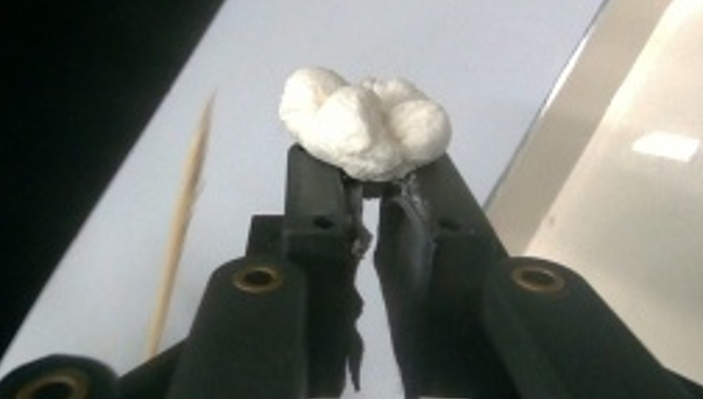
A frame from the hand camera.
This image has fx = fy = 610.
camera range to the surface at (132,392) (metres)	0.061
camera range to the small white marshmallow at (366,124) (metres)	0.094
camera range to the skewer at (179,224) (metres)	0.343
